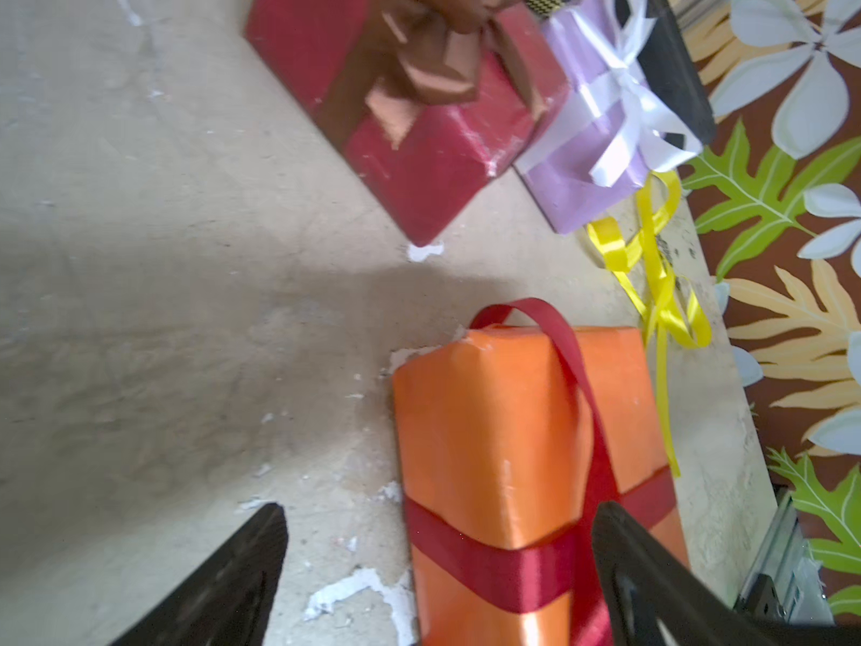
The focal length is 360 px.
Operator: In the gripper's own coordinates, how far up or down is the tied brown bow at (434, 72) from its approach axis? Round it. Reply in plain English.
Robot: Looking through the wrist camera, the vertical separation between the gripper's forward line and the tied brown bow at (434, 72) is 10 cm up.
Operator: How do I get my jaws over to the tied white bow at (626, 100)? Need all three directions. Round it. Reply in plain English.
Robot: To land the fingertips on the tied white bow at (626, 100), translate the gripper 13 cm right, 10 cm up and 25 cm forward.
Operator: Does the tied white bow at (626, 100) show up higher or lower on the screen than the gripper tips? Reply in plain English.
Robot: The tied white bow at (626, 100) is higher in the shot.
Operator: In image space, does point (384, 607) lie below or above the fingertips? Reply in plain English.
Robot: In the shot, point (384, 607) is below the fingertips.
